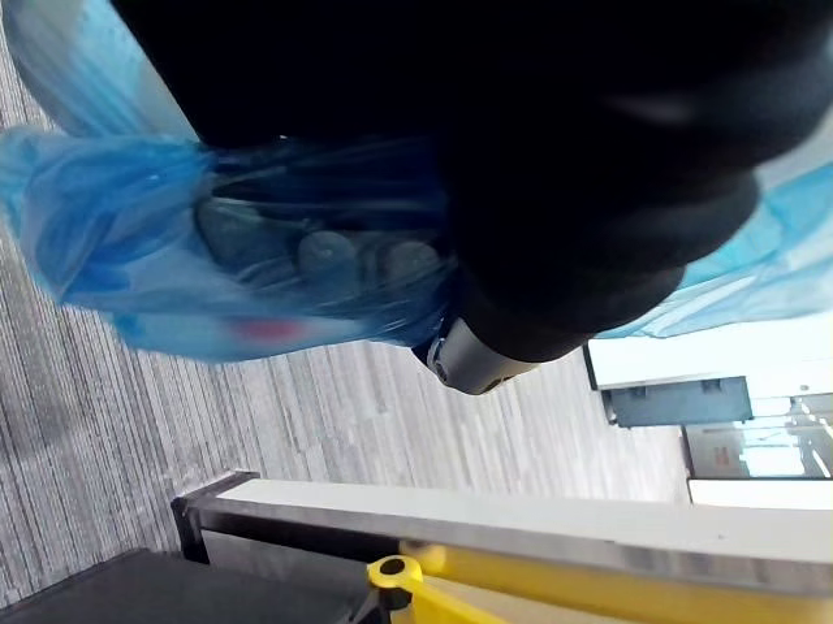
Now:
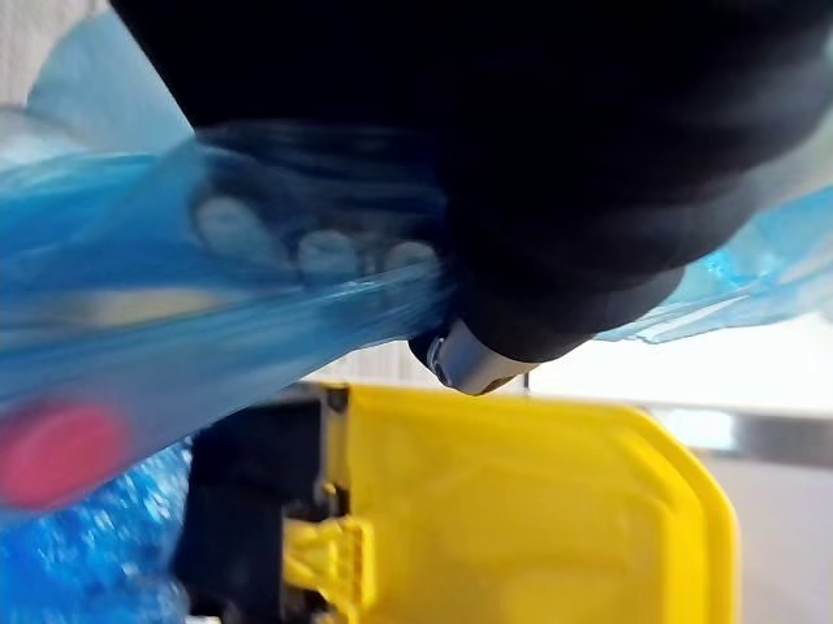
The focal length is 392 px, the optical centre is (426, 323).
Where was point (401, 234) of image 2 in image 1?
moved
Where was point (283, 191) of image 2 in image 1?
moved
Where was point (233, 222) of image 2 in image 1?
moved
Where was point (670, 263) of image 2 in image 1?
on the gripper
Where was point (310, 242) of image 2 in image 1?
moved
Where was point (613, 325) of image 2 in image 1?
on the gripper
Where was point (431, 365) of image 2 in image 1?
on the gripper
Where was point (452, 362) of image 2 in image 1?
on the gripper
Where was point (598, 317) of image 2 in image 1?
on the gripper
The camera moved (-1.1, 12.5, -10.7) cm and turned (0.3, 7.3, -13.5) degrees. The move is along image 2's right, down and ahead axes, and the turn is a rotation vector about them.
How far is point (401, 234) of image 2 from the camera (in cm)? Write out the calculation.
Match in image 1: it moved, so can't triangulate
Depth by eye ~ 9.3 cm
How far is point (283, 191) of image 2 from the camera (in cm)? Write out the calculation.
Match in image 1: it moved, so can't triangulate
Depth by eye ~ 9.1 cm
